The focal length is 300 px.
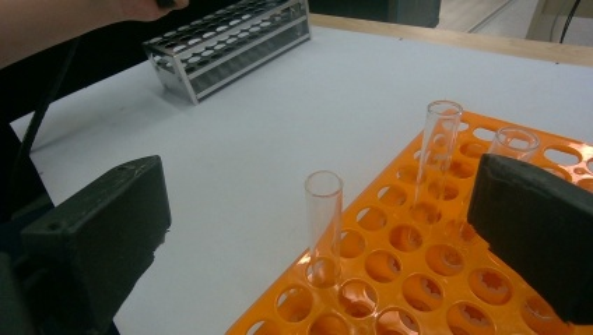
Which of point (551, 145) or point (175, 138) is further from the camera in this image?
point (175, 138)

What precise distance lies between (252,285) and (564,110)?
333mm

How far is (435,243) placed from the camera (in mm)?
164

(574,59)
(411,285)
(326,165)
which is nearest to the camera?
(411,285)

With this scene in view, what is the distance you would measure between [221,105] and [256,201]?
191 millimetres

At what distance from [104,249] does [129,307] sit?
0.200 metres

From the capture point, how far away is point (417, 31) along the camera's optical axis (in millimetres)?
529

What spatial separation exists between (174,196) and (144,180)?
0.785 feet

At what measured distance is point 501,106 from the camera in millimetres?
314

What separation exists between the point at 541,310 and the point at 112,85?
24.35 inches

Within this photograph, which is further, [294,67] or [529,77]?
[294,67]

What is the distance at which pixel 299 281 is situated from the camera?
16.2 centimetres

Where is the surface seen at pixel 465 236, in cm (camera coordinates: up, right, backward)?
(-3.7, 9.3, -16.5)

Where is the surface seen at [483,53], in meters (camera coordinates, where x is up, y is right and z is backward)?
(0.152, 0.248, -0.398)

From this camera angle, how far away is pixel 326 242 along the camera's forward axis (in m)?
0.135

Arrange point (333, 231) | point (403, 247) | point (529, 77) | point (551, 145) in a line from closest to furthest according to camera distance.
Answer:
point (333, 231), point (403, 247), point (551, 145), point (529, 77)

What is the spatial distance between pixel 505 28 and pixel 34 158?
247.5 centimetres

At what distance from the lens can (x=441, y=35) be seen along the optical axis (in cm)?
50.2

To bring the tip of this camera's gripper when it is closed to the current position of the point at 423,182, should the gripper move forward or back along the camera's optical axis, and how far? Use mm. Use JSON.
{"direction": "forward", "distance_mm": 54}

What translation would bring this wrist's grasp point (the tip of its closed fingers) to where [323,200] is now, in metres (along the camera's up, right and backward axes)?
(-0.004, 0.002, -0.002)

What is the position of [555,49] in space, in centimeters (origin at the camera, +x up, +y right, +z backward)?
(16.3, 35.6, -41.1)

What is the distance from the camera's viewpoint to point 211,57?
42.7 centimetres

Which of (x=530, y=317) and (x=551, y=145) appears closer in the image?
(x=530, y=317)

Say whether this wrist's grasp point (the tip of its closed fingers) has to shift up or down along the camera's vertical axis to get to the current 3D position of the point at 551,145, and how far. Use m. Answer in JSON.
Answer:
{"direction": "up", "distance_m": 0.023}

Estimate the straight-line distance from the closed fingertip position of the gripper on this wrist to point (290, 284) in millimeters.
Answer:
74

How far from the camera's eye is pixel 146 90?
0.491 metres

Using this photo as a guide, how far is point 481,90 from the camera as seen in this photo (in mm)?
341
